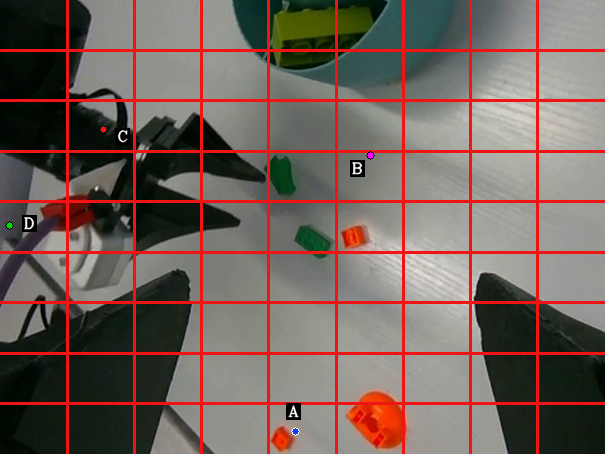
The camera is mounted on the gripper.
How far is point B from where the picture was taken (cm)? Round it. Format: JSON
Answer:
{"estimate_cm": 41}
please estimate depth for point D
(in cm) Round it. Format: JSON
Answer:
{"estimate_cm": 86}
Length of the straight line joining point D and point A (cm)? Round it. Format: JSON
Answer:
{"estimate_cm": 64}
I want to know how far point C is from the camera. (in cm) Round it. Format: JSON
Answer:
{"estimate_cm": 37}
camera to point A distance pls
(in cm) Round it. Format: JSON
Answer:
{"estimate_cm": 47}
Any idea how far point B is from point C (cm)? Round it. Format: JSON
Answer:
{"estimate_cm": 20}
